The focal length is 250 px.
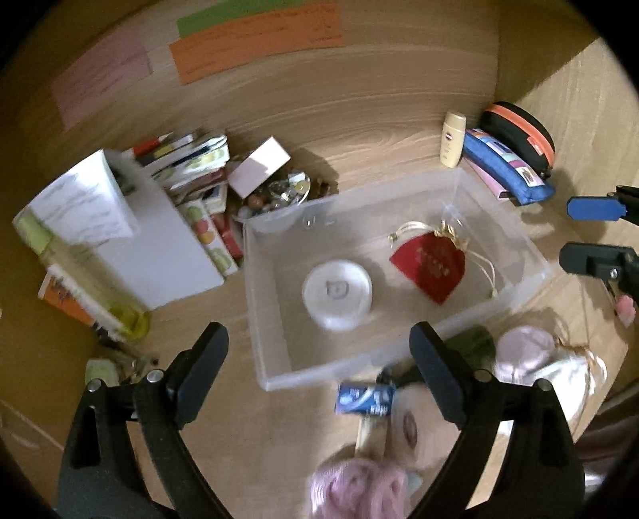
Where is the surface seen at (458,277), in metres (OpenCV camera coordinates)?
(0.143, 0.020, 0.226)

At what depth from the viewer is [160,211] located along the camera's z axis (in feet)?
0.611

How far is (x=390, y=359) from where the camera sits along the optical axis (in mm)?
188

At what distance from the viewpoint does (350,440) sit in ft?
0.539

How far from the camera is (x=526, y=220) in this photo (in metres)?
0.280

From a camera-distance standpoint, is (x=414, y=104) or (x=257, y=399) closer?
(x=257, y=399)

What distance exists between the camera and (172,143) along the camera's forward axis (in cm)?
21.3

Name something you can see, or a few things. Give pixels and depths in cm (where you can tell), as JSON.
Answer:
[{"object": "clear plastic bin", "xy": [530, 275]}, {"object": "red drawstring pouch", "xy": [429, 266], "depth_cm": 24.0}, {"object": "small blue box", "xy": [366, 399], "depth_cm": 17.9}, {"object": "white round container", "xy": [338, 294], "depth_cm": 21.9}]

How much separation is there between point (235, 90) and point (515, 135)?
16.48 inches

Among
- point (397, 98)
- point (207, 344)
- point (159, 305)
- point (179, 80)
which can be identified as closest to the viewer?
point (207, 344)

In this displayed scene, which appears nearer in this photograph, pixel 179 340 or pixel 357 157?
pixel 179 340

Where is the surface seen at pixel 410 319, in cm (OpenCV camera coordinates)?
(9.0, 6.0, 22.6)

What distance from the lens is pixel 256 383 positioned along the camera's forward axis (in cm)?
20.6

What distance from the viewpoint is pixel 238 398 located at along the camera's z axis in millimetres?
197

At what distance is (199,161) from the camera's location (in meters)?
0.205

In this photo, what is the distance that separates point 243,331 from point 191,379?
0.587 feet

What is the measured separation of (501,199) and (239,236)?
39.8 centimetres

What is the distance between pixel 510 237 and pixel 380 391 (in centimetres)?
19.3
